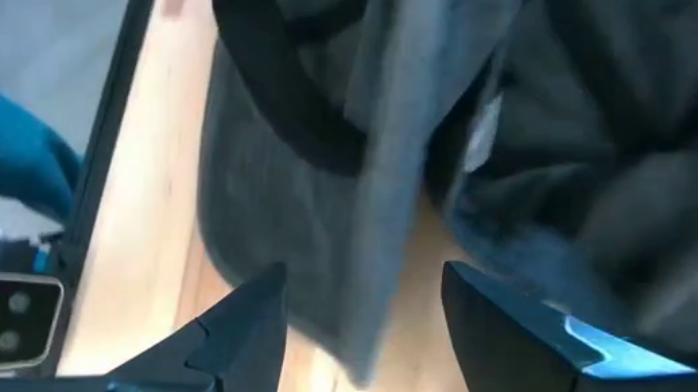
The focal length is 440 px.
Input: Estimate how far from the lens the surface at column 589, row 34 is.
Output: ~199mm
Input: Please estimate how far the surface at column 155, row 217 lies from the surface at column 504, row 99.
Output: ~190mm
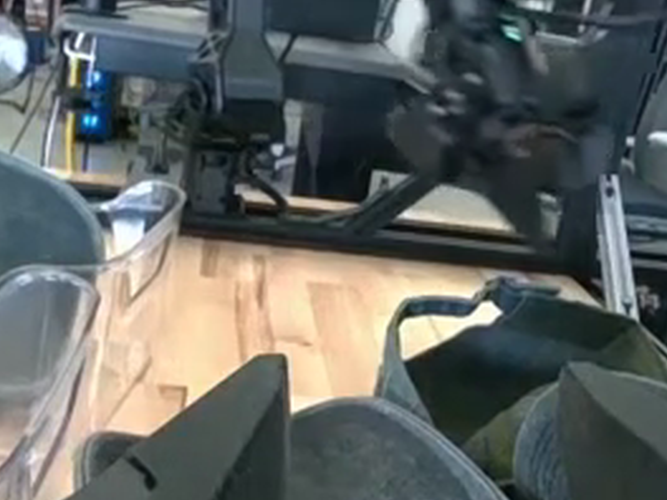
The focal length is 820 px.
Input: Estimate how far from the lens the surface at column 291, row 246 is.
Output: ~810mm
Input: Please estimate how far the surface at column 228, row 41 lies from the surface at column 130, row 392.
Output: ~333mm
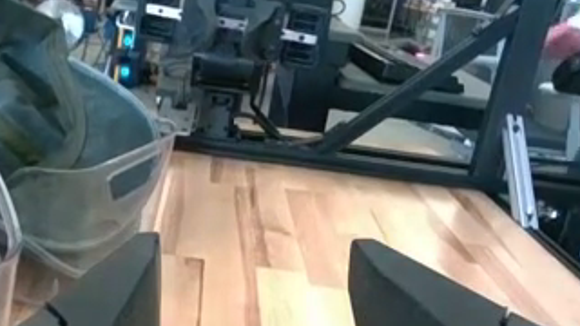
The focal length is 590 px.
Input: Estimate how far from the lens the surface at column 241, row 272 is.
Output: ~518mm
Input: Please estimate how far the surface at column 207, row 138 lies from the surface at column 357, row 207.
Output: ~215mm
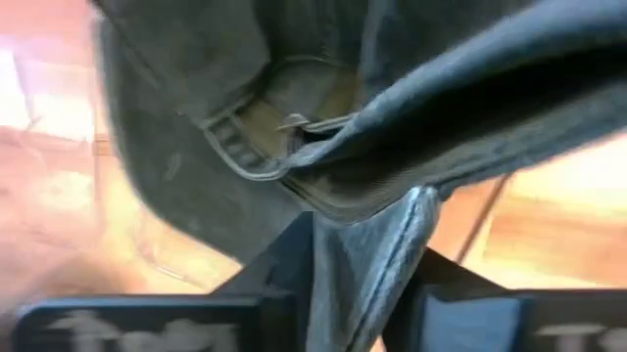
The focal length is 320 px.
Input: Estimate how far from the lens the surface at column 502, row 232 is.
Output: ~178mm
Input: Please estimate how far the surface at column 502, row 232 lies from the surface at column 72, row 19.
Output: ~278mm
